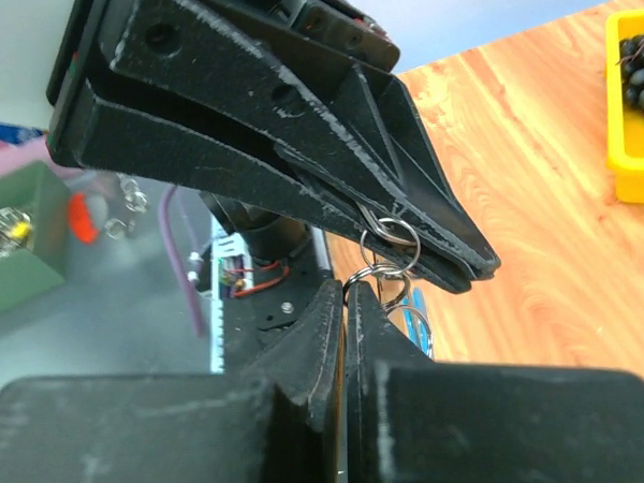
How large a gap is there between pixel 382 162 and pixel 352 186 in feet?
0.062

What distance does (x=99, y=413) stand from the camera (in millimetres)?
34

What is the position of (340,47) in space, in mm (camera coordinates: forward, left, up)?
(148, -6, 63)

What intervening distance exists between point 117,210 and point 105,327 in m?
0.186

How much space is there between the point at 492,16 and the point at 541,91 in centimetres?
17.8

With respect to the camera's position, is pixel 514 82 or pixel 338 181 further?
pixel 514 82

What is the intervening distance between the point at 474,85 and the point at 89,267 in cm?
53.8

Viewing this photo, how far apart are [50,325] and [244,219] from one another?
0.305m

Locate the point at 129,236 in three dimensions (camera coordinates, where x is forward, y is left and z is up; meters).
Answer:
(0.592, 0.242, 0.006)

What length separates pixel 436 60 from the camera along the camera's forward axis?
0.677 meters

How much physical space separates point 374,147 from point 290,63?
0.036 meters

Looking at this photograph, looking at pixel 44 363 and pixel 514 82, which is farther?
pixel 514 82

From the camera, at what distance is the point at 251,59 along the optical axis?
111mm

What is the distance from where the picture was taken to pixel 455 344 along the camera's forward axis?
1.262 ft

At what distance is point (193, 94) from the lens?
0.113m

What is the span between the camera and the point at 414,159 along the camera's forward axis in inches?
6.32

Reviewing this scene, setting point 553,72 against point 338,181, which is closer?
point 338,181

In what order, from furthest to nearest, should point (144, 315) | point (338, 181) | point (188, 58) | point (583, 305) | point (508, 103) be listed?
point (508, 103), point (144, 315), point (583, 305), point (338, 181), point (188, 58)

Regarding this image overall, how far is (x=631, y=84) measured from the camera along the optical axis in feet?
1.489

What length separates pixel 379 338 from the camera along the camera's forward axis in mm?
95

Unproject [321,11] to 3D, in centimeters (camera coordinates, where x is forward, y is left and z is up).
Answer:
(13.5, 0.0, 6.8)

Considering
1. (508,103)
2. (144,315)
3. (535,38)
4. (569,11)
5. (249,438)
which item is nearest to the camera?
(249,438)

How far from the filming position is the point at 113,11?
0.103 m
